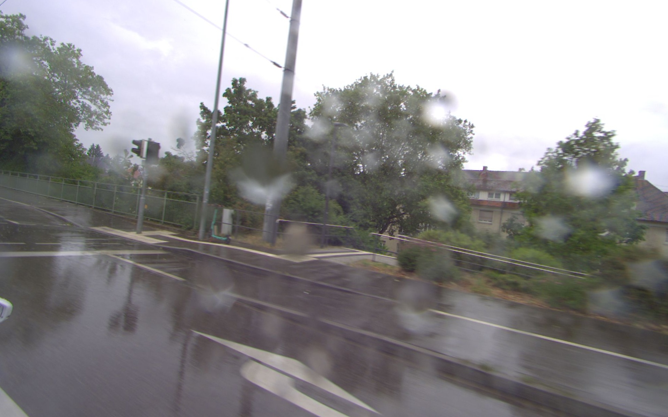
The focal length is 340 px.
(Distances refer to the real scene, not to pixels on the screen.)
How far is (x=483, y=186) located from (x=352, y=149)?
27.9 meters

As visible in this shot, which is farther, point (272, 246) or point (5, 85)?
point (5, 85)

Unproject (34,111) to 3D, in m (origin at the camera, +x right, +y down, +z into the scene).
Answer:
(-23.23, -7.28, 27.09)

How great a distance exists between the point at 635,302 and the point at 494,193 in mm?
46065

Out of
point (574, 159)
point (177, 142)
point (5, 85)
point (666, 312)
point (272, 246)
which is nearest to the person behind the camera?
point (666, 312)

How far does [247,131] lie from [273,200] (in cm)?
1494

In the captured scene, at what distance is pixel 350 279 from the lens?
7.52 metres

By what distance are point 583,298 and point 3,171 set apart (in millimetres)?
40401

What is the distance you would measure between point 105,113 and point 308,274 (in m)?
34.5

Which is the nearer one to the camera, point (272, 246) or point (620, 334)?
point (620, 334)

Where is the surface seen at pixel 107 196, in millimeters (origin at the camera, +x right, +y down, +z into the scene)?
(-11099, -567, 16976)

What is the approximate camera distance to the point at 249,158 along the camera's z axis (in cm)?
1499

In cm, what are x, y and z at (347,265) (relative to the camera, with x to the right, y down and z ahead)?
(37, 150, 933)

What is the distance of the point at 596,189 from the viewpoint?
40.8ft

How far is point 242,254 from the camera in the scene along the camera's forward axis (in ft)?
30.7

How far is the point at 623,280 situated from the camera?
21.8ft

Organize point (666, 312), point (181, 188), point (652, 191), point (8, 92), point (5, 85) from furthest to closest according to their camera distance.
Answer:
1. point (652, 191)
2. point (5, 85)
3. point (8, 92)
4. point (181, 188)
5. point (666, 312)

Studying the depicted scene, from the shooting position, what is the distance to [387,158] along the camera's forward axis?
3833cm

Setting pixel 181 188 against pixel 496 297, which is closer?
pixel 496 297

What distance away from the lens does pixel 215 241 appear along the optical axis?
11929 mm

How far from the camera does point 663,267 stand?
6349 mm

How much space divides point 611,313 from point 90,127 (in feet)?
135

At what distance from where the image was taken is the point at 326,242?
599 inches
